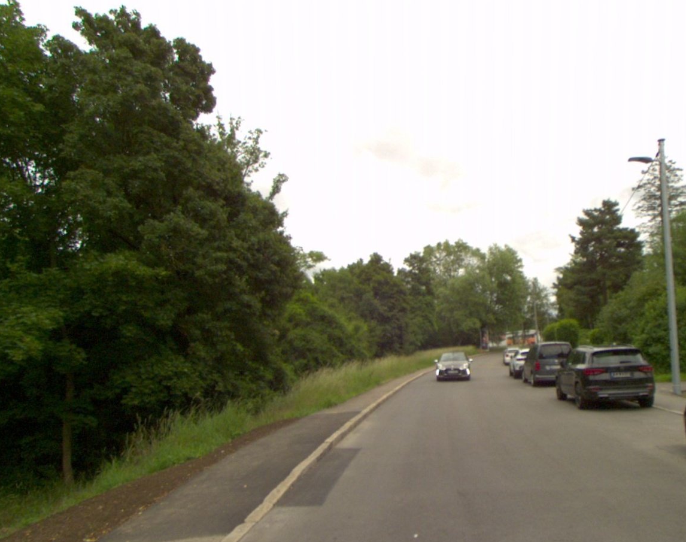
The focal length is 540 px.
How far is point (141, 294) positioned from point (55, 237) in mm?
4821

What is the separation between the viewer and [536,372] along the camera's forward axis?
67.2 feet

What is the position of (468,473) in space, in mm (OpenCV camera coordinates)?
(2131, 3393, 8592)

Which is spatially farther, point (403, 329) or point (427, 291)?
point (427, 291)

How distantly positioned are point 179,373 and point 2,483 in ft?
23.0

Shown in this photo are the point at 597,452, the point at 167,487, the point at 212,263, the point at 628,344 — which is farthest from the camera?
the point at 628,344

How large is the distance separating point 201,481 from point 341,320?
84.8ft

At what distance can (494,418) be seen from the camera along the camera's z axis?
1548cm

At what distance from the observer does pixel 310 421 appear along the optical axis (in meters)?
13.6

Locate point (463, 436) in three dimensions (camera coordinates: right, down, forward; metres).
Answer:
(2.96, 4.00, 12.56)

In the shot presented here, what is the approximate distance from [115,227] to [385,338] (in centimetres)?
3475

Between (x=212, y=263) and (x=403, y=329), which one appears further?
(x=403, y=329)

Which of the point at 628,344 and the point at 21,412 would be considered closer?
the point at 21,412

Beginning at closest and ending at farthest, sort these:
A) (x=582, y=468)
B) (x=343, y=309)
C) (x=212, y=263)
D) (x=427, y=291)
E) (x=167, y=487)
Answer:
1. (x=167, y=487)
2. (x=582, y=468)
3. (x=212, y=263)
4. (x=343, y=309)
5. (x=427, y=291)

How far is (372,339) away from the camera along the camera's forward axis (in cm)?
4004

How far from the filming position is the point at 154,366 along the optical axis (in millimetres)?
14103

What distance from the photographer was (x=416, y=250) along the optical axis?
7062 centimetres

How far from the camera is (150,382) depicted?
1388cm

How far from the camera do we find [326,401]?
17.7 m

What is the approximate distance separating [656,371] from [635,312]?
694 centimetres

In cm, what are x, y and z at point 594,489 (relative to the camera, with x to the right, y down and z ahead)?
(366, 315, 715)

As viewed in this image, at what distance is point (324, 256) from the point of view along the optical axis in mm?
33473

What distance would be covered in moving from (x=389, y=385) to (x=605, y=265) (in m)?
44.9
